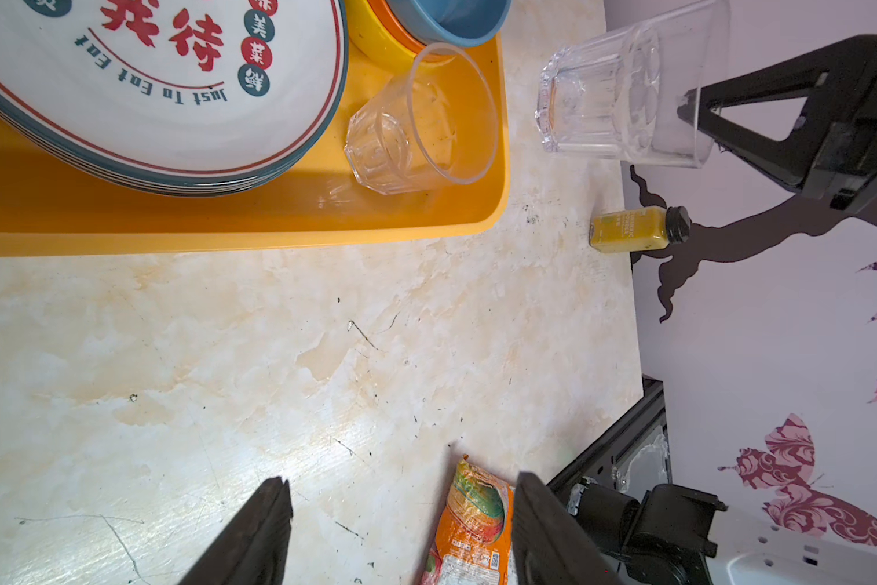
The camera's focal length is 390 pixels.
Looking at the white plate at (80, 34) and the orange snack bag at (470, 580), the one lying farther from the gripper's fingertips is the orange snack bag.
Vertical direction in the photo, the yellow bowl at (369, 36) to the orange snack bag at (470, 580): down.
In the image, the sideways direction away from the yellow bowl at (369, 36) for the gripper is right.
